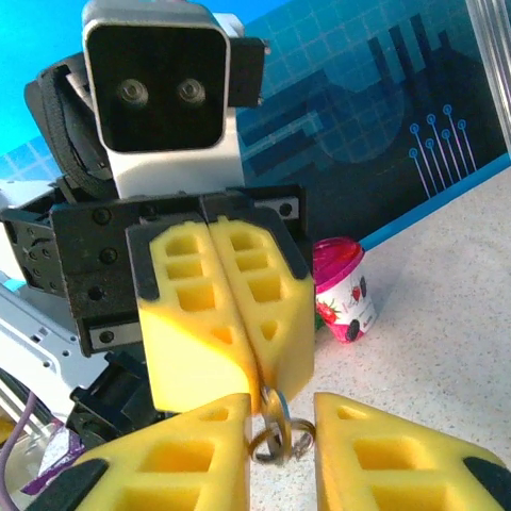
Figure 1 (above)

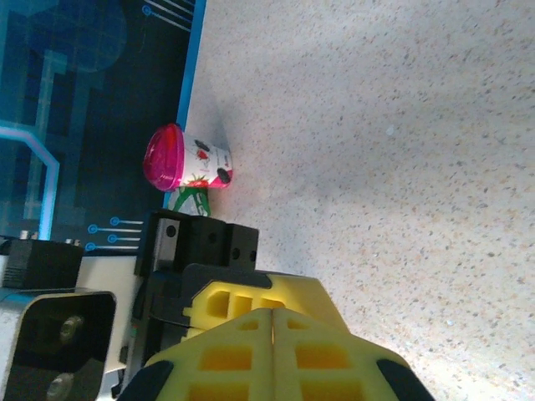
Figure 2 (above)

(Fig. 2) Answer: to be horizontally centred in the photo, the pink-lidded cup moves right.
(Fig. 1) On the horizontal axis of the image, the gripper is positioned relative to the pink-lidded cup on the left.
